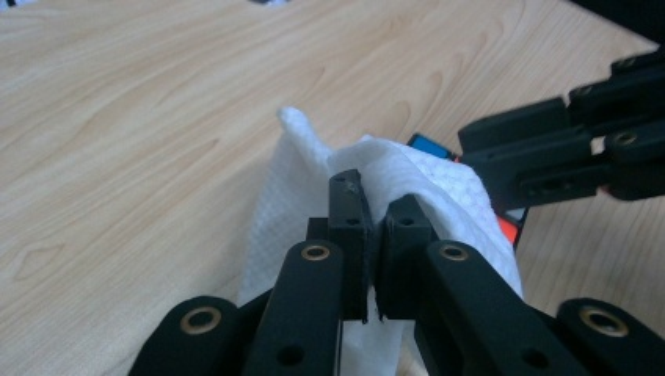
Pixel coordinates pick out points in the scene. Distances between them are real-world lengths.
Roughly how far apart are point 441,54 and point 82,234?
275mm

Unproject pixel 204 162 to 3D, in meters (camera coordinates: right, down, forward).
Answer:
(-0.073, -0.015, 0.194)

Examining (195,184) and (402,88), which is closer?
(195,184)

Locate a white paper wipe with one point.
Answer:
[298, 204]

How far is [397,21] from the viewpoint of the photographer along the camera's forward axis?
0.977 feet

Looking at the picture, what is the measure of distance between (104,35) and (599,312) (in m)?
0.305

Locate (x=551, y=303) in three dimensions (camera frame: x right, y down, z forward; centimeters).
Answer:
(11.3, 5.9, 17.5)

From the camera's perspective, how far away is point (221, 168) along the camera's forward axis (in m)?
0.193

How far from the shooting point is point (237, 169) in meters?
0.194

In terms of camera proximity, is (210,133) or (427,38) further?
(427,38)

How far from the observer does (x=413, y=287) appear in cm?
7.0

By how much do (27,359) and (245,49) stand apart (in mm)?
215

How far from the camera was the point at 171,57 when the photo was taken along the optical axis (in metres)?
0.236

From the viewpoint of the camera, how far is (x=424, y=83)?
0.256m

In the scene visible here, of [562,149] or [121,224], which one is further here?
[121,224]

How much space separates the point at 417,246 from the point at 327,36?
0.245 m

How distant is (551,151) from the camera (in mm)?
109

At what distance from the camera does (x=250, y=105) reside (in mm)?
221
